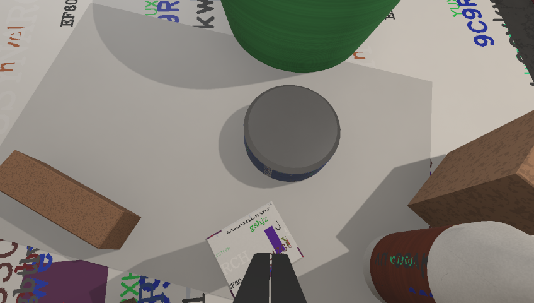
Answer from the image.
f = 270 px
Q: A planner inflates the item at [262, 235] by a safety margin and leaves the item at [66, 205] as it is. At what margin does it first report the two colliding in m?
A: 0.076m.
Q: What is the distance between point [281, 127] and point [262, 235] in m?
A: 0.120m.
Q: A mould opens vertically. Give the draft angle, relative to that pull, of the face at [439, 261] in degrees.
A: 0 degrees.
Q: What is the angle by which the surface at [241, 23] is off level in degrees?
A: 79 degrees.
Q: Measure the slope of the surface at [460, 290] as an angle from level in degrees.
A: 61 degrees.
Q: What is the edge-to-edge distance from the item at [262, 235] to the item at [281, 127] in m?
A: 0.039m.
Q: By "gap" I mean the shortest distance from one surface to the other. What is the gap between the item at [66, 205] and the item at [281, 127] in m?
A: 0.106m.
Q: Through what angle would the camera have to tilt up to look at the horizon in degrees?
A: 70 degrees.
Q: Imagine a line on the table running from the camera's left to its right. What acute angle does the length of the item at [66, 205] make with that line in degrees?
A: 27 degrees.
